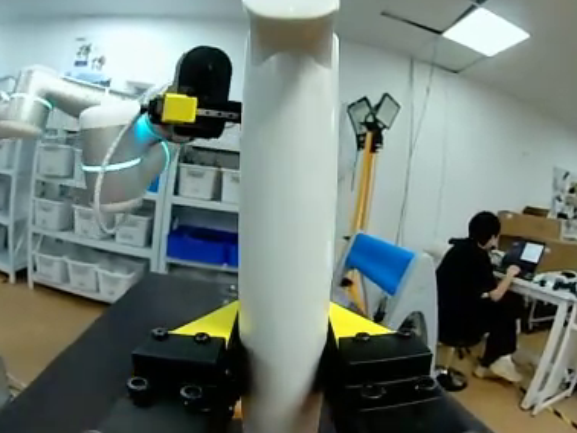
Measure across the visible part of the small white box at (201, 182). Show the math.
Real size ≈ 28.6 cm
Edges: (179, 182), (219, 182)
Size in the image = 219 − 179 = 40 px
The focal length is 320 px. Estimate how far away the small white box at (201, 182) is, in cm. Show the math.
Distance from the camera = focal length × real size / size in the image = 320 × 28.6 / 40 = 228.8 cm
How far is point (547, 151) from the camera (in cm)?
320.6
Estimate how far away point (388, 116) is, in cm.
215.8
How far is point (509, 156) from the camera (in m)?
3.10
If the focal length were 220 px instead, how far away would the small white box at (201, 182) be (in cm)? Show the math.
Distance from the camera = focal length × real size / size in the image = 220 × 28.6 / 40 = 157.3 cm
